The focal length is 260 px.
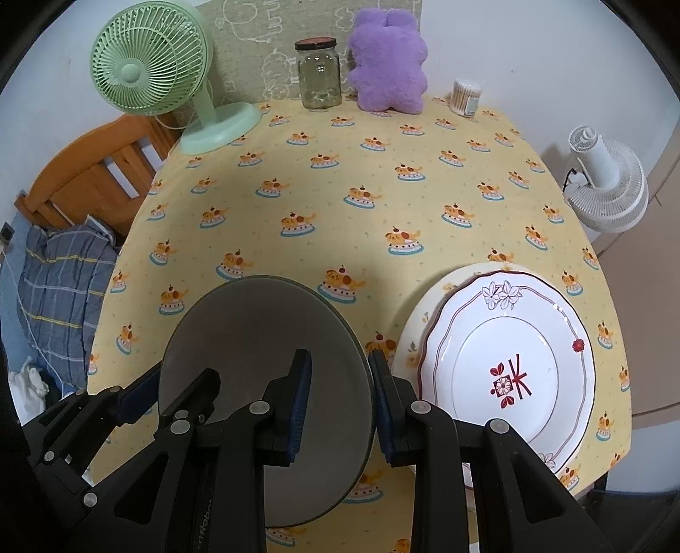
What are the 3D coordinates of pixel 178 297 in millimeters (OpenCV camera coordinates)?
(-175, 6, 250)

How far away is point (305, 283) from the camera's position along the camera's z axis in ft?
0.815

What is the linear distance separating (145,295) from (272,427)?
0.279 m

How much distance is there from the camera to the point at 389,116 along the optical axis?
14.92 inches

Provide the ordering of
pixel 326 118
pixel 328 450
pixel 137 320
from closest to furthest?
pixel 328 450 → pixel 137 320 → pixel 326 118

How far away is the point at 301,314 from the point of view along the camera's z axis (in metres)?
0.123

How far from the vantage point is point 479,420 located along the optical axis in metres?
0.163

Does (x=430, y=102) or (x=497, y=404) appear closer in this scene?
(x=497, y=404)

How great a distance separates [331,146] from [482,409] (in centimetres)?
37.0

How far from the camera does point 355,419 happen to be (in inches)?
3.92

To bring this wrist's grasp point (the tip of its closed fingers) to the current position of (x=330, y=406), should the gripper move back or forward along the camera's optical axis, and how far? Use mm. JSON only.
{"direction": "back", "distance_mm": 18}

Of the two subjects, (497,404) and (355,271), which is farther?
(355,271)

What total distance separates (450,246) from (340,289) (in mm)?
126

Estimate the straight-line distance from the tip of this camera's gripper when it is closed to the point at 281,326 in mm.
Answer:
36

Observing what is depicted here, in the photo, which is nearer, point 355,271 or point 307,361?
point 307,361

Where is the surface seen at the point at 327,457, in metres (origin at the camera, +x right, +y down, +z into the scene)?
(-0.005, 0.077, 0.105)

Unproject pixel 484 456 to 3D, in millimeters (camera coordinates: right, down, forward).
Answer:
(45, 50, 59)

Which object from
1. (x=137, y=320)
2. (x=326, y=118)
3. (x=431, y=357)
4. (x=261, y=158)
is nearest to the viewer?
(x=431, y=357)

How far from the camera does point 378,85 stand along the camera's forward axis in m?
0.336

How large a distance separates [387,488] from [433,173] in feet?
1.174

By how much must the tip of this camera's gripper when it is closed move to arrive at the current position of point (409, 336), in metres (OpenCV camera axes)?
(0.050, -0.005, 0.050)

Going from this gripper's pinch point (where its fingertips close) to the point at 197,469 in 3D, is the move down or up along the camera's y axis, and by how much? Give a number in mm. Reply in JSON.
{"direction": "down", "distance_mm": 20}

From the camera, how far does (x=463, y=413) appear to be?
6.54 inches

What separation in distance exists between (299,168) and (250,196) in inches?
2.97

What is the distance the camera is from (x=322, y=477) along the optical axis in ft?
0.321

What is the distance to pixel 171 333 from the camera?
23.2cm

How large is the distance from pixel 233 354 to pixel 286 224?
0.583ft
